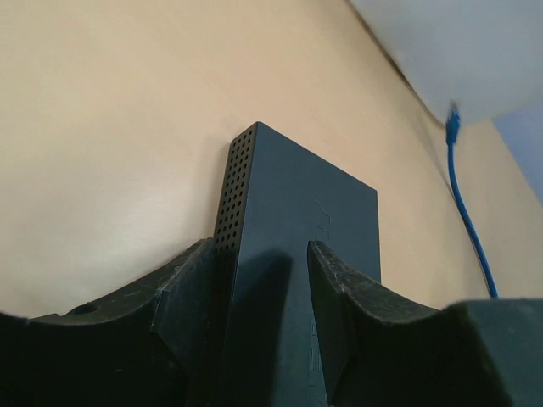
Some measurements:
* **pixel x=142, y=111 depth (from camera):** 14.2 centimeters
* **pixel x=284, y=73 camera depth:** 21.2 centimeters
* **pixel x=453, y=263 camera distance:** 29.6 centimeters
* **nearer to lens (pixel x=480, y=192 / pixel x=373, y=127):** Pixel x=373, y=127
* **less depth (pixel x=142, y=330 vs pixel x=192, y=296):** Pixel x=142, y=330
